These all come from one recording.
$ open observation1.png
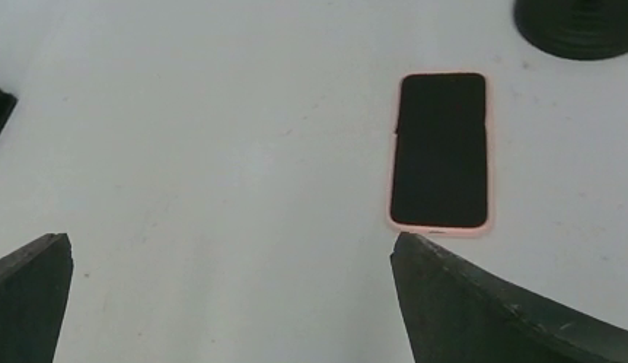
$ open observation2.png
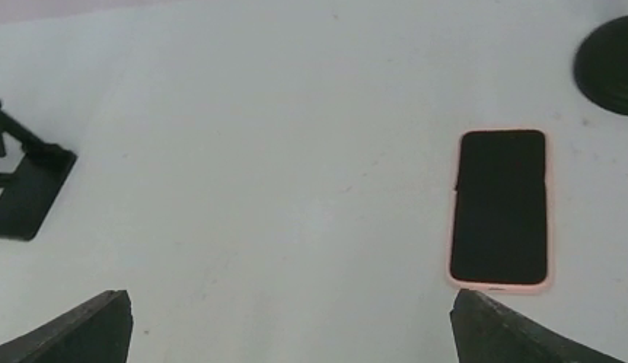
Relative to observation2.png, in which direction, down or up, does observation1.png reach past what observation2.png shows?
down

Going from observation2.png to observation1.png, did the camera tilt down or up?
down

